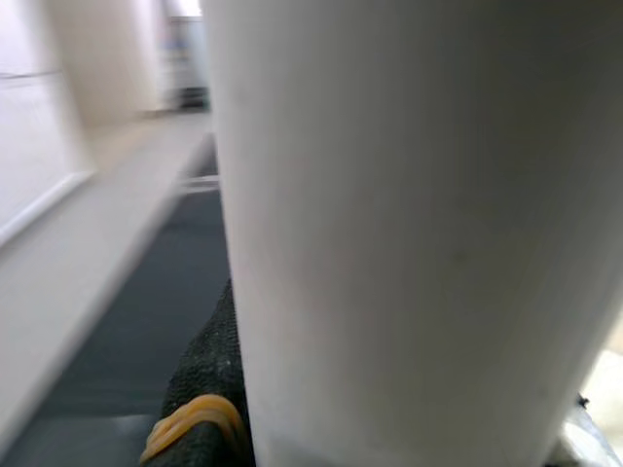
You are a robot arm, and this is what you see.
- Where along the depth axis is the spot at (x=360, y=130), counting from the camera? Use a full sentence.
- The spot at (x=360, y=130) is at a depth of 4.1 cm.
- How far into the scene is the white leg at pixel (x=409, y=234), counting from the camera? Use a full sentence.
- The distance from the camera to the white leg at pixel (x=409, y=234) comes out to 4.5 cm.
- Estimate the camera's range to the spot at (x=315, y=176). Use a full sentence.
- The camera depth at the spot at (x=315, y=176) is 4.5 cm.
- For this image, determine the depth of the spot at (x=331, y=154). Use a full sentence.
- Looking through the camera, the spot at (x=331, y=154) is about 4.3 cm away.
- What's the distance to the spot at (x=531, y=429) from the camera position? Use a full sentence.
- The spot at (x=531, y=429) appears at a camera distance of 5.8 cm.
